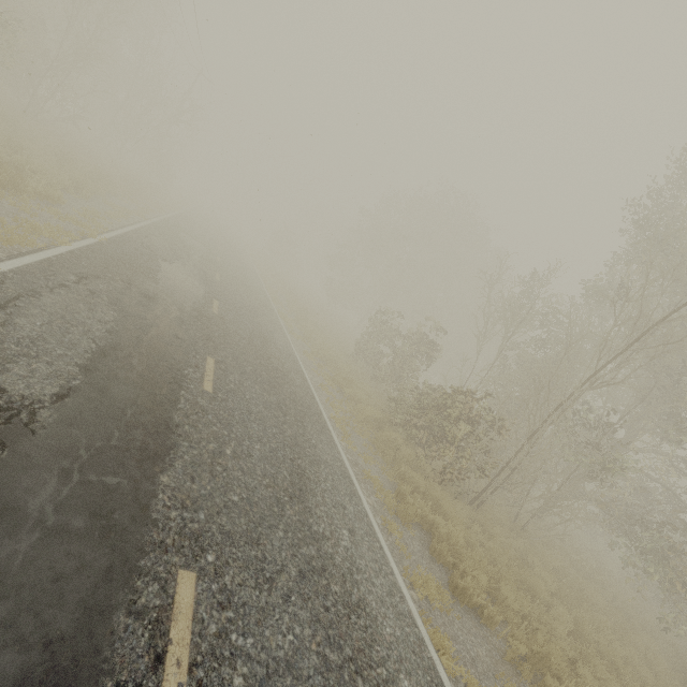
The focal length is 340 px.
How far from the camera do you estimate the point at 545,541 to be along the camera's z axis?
13.8 meters

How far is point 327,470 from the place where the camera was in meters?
6.92

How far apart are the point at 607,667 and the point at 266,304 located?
17402mm

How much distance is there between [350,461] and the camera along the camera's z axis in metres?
8.55

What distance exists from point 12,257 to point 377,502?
8.54m

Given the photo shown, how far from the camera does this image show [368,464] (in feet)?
30.5

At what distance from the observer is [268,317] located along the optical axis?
52.1 feet

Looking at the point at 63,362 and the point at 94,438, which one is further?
the point at 63,362

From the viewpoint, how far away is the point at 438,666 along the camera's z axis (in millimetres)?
4480

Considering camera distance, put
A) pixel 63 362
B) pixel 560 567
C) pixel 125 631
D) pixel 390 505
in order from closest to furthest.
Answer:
pixel 125 631
pixel 63 362
pixel 390 505
pixel 560 567

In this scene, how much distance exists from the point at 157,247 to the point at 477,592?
47.4 feet

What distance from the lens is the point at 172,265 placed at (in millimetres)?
12195

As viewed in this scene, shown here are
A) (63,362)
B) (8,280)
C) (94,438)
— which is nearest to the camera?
(94,438)

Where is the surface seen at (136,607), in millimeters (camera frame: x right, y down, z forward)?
(-1630, 2078, 2709)

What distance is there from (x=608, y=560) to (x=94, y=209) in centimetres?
3040

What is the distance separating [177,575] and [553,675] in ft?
24.7

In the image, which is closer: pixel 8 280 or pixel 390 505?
pixel 8 280

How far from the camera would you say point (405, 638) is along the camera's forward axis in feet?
14.6

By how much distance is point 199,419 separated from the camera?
17.6 feet

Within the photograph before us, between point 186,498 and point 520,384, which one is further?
point 520,384

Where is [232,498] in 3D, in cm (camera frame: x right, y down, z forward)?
(-142, 199, 440)
